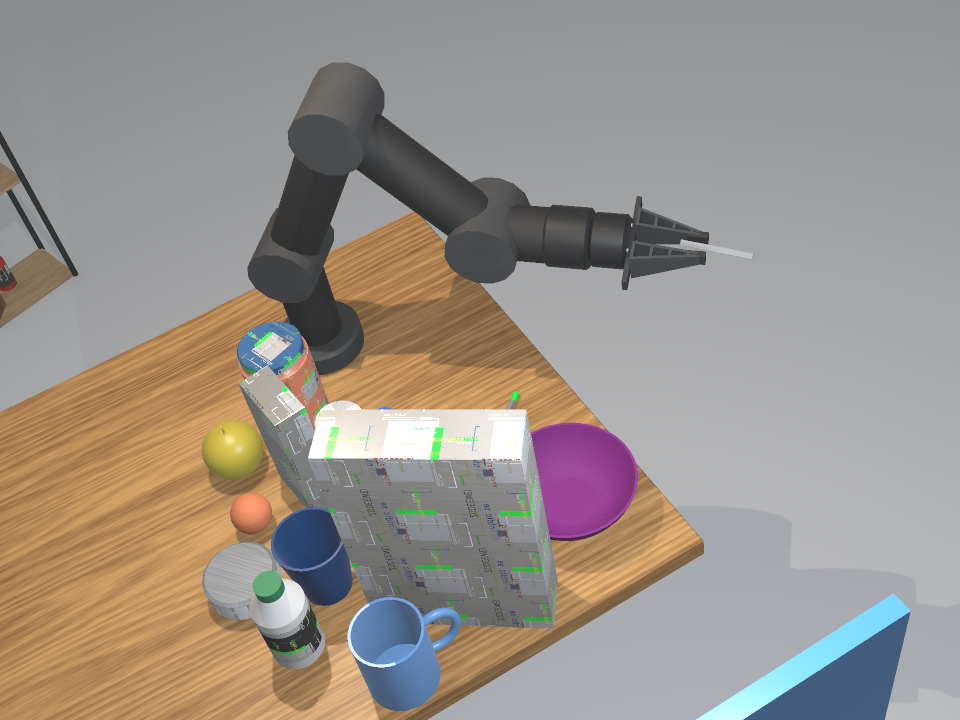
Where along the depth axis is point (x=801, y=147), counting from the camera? 3.06 m or so.
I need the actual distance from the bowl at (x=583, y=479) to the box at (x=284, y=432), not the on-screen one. 0.35 m or so.
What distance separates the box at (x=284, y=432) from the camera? Roughly 1.31 m.
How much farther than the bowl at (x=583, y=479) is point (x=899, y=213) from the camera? About 1.46 m.
